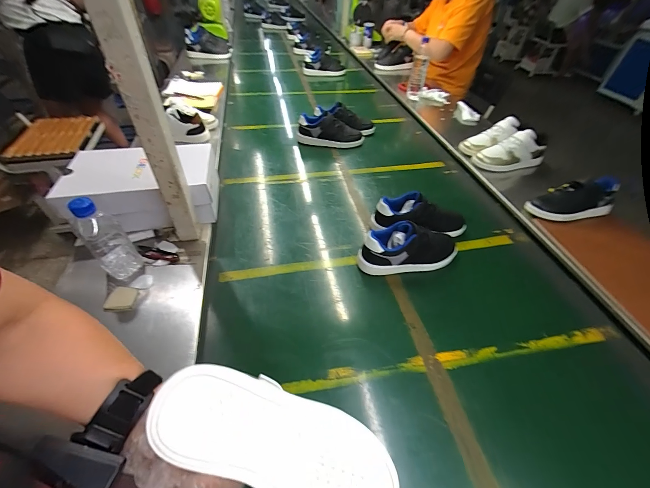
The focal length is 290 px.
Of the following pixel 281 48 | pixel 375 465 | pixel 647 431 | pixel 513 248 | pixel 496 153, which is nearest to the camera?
pixel 375 465

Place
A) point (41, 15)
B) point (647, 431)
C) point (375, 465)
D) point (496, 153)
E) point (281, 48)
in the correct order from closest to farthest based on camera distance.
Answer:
point (375, 465), point (647, 431), point (496, 153), point (41, 15), point (281, 48)

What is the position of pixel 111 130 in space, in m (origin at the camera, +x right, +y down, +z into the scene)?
(-1.454, -0.777, 1.955)

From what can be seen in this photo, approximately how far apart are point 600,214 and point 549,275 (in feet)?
0.873

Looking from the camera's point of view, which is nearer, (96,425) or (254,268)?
(96,425)

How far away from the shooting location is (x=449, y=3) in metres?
1.456

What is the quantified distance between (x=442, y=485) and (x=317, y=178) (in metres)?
0.745

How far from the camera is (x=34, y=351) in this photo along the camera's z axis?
0.241 metres

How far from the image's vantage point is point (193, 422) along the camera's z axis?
21.2cm

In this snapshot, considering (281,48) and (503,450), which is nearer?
(503,450)

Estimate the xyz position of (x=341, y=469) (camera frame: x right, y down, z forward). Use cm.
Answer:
(1.3, 18.3, 23.3)

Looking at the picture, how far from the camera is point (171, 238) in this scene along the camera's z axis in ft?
2.065

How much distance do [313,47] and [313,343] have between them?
1987 mm

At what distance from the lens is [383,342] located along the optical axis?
519mm

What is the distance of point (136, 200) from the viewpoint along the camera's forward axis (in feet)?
1.917

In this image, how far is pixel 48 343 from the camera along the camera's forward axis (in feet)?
0.810

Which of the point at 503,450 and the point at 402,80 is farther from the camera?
the point at 402,80

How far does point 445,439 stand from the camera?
1.352ft

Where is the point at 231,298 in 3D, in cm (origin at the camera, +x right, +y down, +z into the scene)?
(-18.6, 10.8, 56.8)

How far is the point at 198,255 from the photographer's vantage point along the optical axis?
60.6 centimetres

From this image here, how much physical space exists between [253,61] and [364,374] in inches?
86.71

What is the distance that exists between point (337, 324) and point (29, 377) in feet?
1.324

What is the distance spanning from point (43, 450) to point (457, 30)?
2203 millimetres
